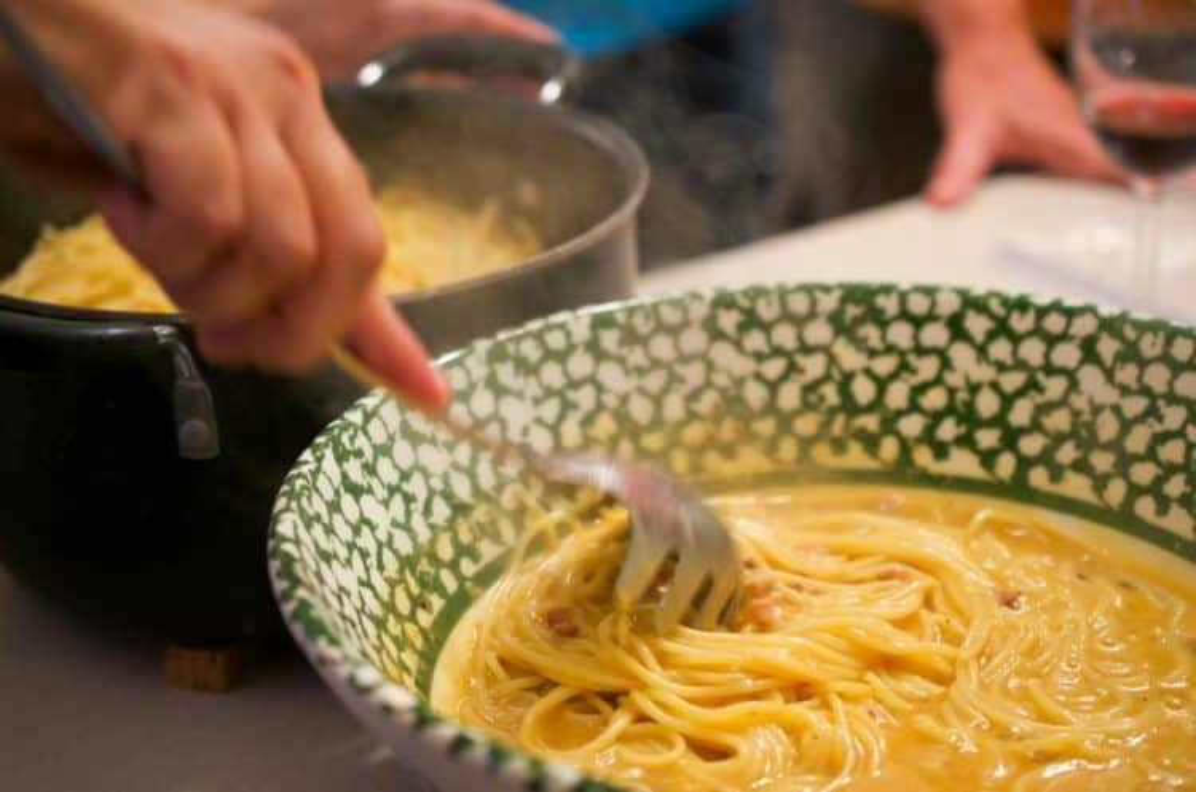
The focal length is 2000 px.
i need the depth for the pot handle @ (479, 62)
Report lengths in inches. 35.6 in
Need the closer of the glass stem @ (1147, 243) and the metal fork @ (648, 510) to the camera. The metal fork
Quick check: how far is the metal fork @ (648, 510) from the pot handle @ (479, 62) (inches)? 12.8 in
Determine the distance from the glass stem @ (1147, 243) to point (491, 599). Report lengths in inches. 18.4 in
